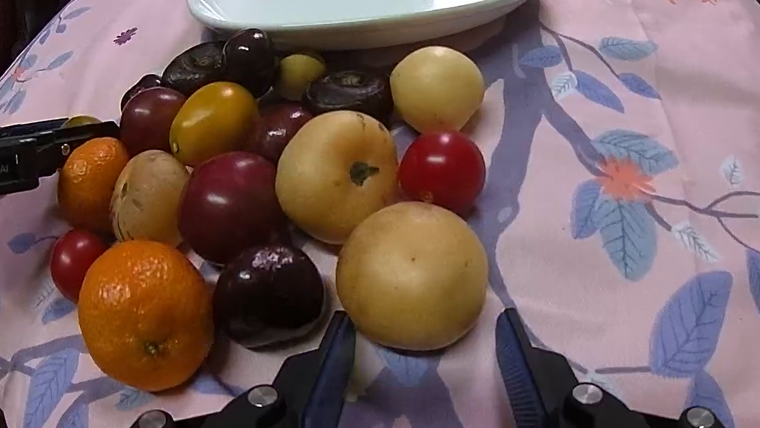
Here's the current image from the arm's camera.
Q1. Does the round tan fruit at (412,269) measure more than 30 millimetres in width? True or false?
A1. True

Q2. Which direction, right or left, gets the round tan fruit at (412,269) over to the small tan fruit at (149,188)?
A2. left

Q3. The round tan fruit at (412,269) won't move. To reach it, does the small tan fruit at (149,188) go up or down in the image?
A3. down

